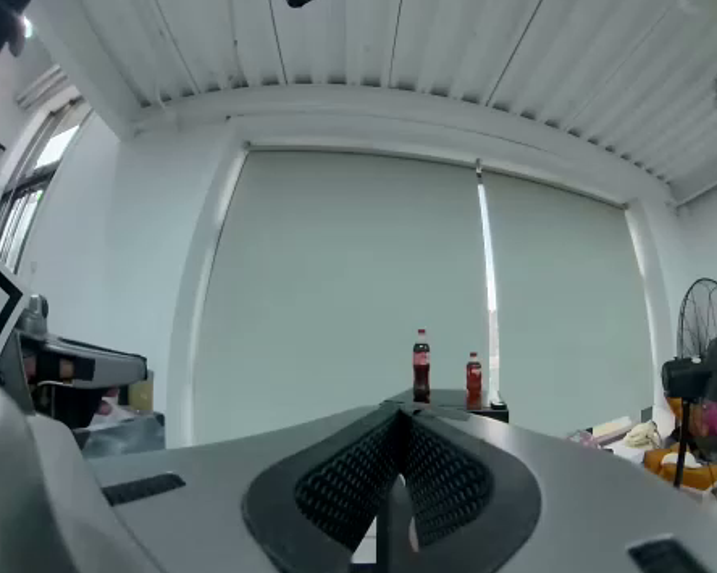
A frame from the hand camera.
Estimate the real-world distance between the bottles near (422,363) and the spot at pixel (451,268). Give it in m. -> 0.76m
camera distance: the spot at pixel (202,152) less than the spot at pixel (533,389)? Answer yes or no. -> no
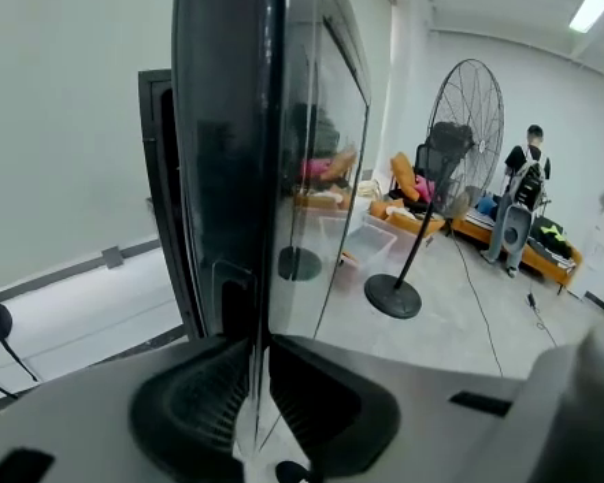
Estimate the real-world distance between the door near (233,138) and the spot at pixel (119,148). Give it in m. -> 0.83m
camera distance: the door near (233,138) less than the spot at pixel (380,189)? Answer yes or no. -> yes
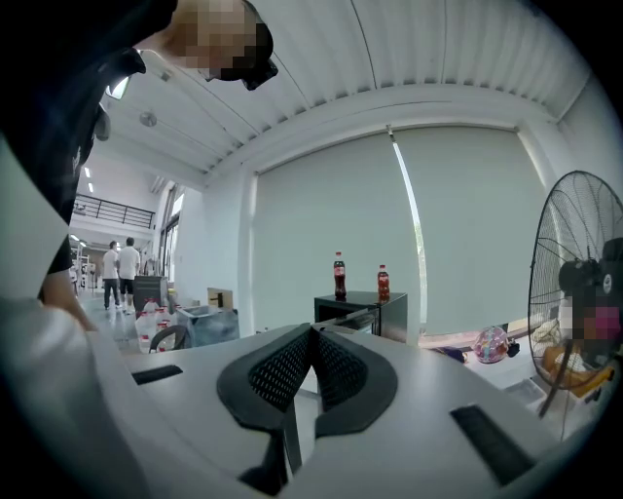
Estimate the real-world distance between the spot at pixel (244,120) and the spot at pixel (238,287). Give it in m. -> 1.87m
camera distance: the spot at pixel (390,196) less than the spot at pixel (334,151)? Answer yes or no. -> yes
